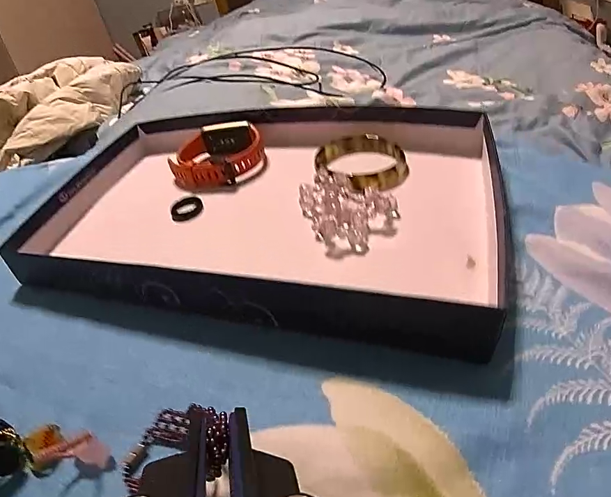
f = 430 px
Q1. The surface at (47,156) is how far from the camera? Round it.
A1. roughly 76 centimetres

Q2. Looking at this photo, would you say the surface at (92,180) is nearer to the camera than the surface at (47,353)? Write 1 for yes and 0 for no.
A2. 0

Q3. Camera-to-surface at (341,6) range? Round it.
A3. roughly 119 centimetres

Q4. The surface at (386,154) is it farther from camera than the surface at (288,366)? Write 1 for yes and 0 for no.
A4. 1

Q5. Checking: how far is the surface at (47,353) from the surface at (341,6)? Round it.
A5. roughly 132 centimetres

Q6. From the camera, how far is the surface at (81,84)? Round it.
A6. roughly 86 centimetres

